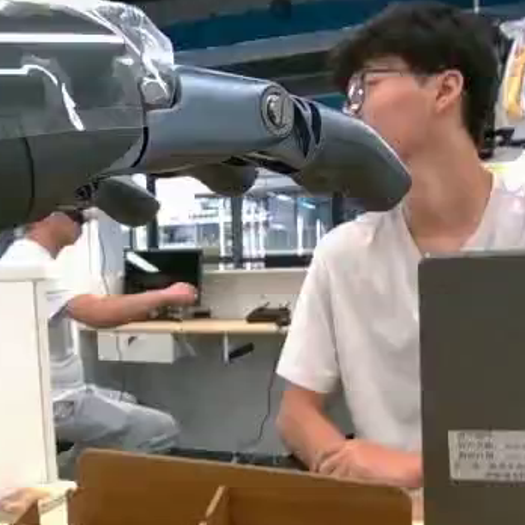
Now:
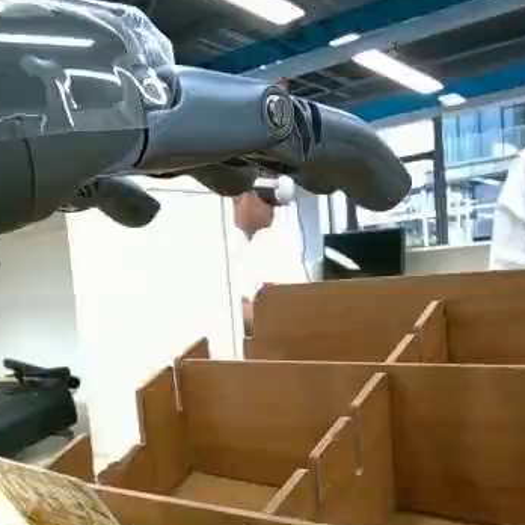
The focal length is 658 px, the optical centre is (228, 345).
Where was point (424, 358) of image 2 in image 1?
out of view
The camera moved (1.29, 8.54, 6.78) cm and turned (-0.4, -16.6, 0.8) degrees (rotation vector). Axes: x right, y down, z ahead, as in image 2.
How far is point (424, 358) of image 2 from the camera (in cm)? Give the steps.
Match in image 1: out of view, so can't triangulate
Depth by eye ≈ 23.6 cm
